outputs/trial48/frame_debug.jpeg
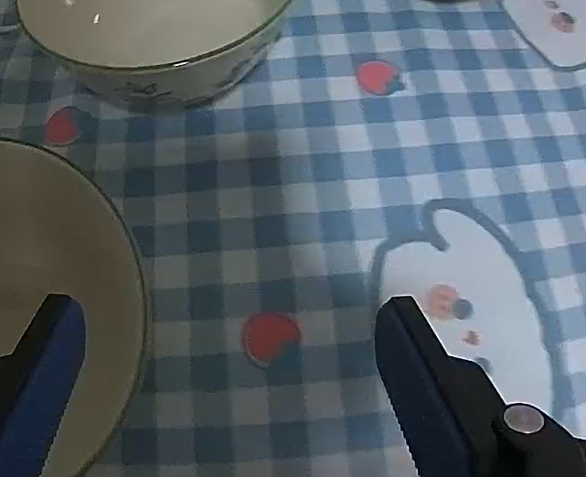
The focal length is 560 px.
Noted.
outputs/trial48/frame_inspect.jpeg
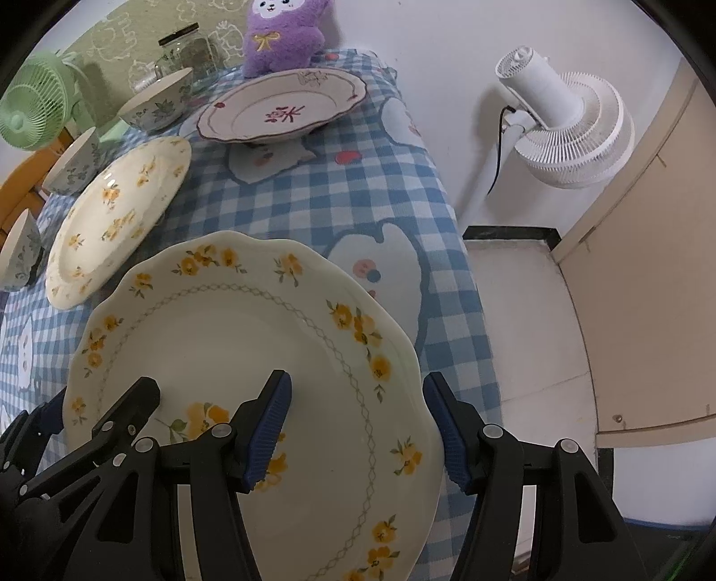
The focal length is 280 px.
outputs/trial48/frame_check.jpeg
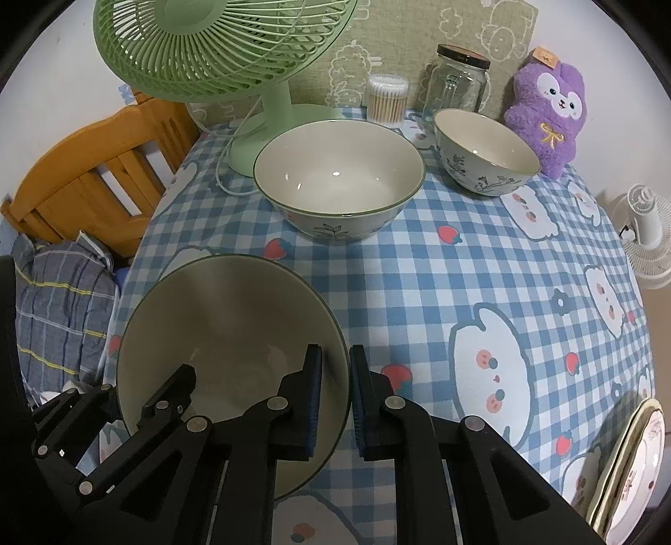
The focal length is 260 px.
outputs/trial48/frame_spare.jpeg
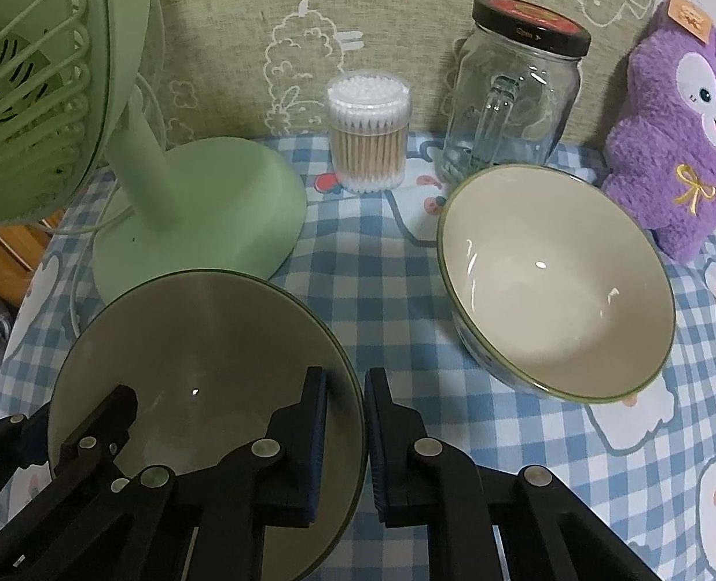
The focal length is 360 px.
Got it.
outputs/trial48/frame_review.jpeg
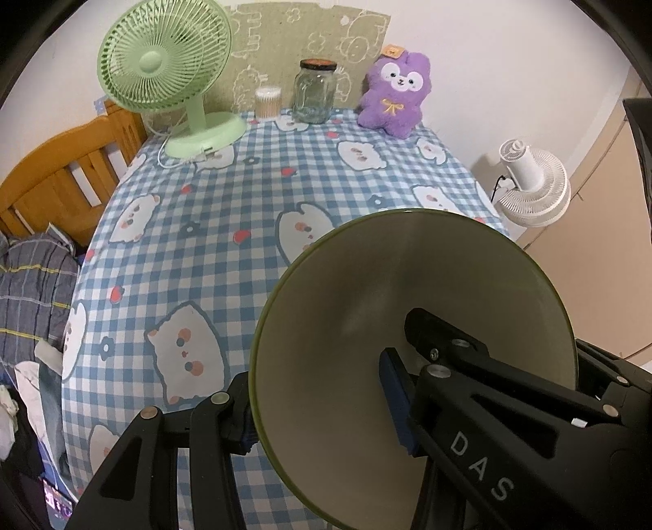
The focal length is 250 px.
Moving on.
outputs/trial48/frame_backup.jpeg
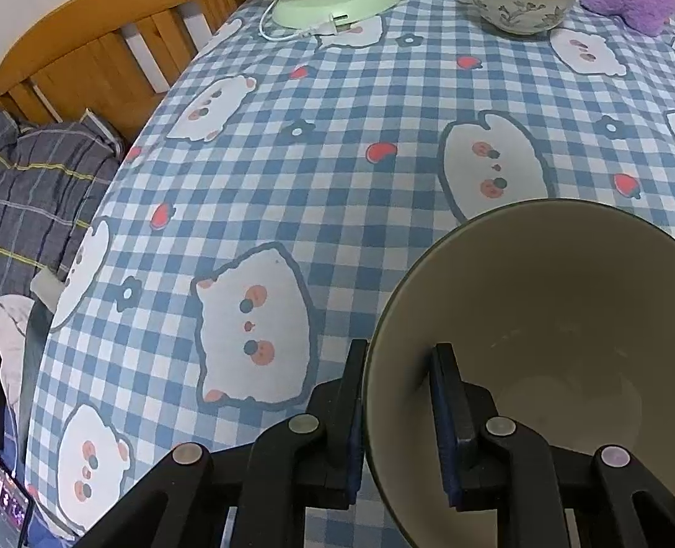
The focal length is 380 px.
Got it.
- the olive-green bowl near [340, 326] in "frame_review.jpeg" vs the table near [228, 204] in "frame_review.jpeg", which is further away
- That's the table.
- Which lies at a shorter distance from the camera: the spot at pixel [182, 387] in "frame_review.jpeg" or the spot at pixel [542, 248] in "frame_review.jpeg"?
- The spot at pixel [182, 387] in "frame_review.jpeg" is the nearer one.
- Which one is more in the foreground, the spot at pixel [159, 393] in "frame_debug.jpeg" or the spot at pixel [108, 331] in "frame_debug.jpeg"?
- It's the spot at pixel [108, 331] in "frame_debug.jpeg".
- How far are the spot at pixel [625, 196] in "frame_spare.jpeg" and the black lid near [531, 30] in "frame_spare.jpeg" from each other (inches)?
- About 6.4 inches, straight-line.
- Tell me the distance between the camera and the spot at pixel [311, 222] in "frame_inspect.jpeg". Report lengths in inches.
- 7.2 inches or so.
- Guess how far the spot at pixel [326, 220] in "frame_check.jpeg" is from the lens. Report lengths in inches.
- Depth: 6.0 inches.
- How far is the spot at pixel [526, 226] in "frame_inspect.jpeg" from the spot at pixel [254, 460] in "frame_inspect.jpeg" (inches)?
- Just about 47.7 inches.
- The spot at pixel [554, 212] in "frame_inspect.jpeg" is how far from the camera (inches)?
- 33.5 inches or so.
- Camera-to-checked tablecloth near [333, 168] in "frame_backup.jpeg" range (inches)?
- About 10.6 inches.
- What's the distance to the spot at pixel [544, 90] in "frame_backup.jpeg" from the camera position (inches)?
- Its depth is about 10.5 inches.
